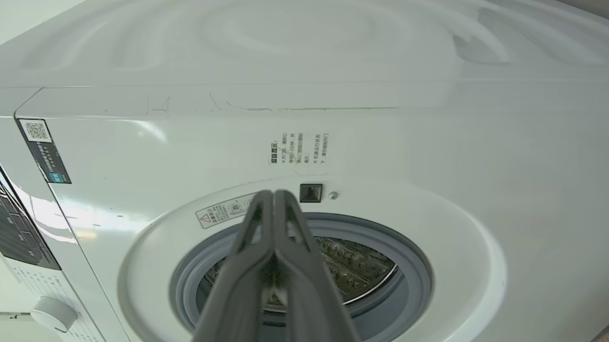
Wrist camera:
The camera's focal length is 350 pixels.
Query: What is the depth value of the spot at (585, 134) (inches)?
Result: ~12.2 inches
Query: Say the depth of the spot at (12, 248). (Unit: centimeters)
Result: ~35.4 centimeters
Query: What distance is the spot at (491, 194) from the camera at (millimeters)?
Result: ~338 millimeters
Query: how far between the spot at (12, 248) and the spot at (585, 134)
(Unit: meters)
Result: ~0.577 meters
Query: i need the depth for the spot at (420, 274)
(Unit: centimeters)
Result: ~43.4 centimeters
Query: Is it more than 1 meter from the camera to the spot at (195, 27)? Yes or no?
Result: no
